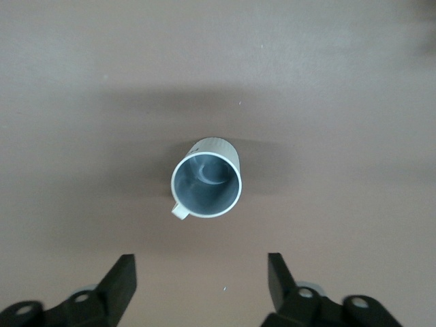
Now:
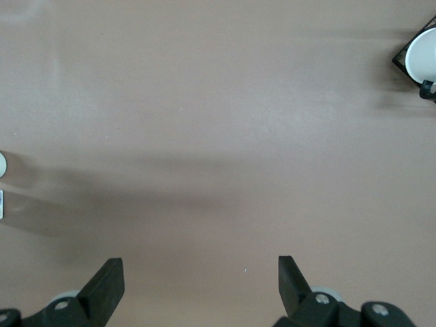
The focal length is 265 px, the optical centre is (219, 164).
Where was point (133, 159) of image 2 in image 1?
[52, 157]
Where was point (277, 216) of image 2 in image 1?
[261, 222]
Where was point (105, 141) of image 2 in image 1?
[7, 134]
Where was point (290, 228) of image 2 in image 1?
[279, 236]
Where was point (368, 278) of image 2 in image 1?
[383, 290]
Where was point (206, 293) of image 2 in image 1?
[177, 314]
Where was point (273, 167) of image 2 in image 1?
[251, 157]
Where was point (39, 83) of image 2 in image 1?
out of view
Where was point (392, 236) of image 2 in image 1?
[419, 239]
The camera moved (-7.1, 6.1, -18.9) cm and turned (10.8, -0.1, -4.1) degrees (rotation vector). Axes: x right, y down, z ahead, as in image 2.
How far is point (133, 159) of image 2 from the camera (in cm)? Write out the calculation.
Same point in image 1: (52, 157)
Lens distortion: small
Without the rotation = (52, 157) rotated by (-10.8, 0.1, 4.1) degrees = (50, 195)
Parallax in x = 50 - 133 = -83 px
Pixels from centre = 50 - 219 = -169 px
Depth = (focal length × move right - pixels from centre × move ahead) / parallax = (265 × (-7.1) - (-169) × (-18.9)) / (-83) = (-1881.5 - 3194.1) / (-83) = -5075.6 / (-83) = 61.2 cm
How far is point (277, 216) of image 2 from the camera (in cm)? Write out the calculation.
Same point in image 1: (261, 222)
Lens distortion: small
Without the rotation = (261, 222) rotated by (-10.8, 0.1, 4.1) degrees = (258, 280)
Parallax in y = 280 - 216 = 64 px
Pixels from centre = 280 - 164 = 116 px
Depth = (focal length × move down - pixels from centre × move ahead) / parallax = (265 × 6.1 - 116 × (-18.9)) / 64 = (1616.5 - (-2192.4)) / 64 = 3808.9 / 64 = 59.5 cm
